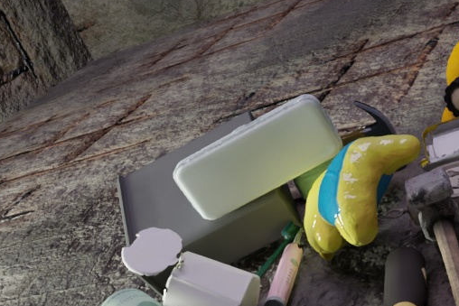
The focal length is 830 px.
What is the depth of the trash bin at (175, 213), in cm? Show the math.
Edge pixels: (118, 188), (253, 118)
True size ≈ 21.5 cm
Apparent size = sqrt((253 - 118)^2 + (188 - 118)^2) = 152 px
Distance = focal length * true size / apparent size = 830 * 21.5 / 152 = 117.4 cm
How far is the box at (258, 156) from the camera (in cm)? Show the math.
Edge pixels: (185, 196), (330, 119)
True size ≈ 21.5 cm
Apparent size = sqrt((330 - 185)^2 + (196 - 119)^2) = 164 px
Distance = focal length * true size / apparent size = 830 * 21.5 / 164 = 108.8 cm
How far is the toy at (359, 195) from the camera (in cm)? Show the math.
Edge pixels: (393, 134), (327, 259)
True size ≈ 16.9 cm
Apparent size = sqrt((393 - 327)^2 + (259 - 134)^2) = 141 px
Distance = focal length * true size / apparent size = 830 * 16.9 / 141 = 99.5 cm
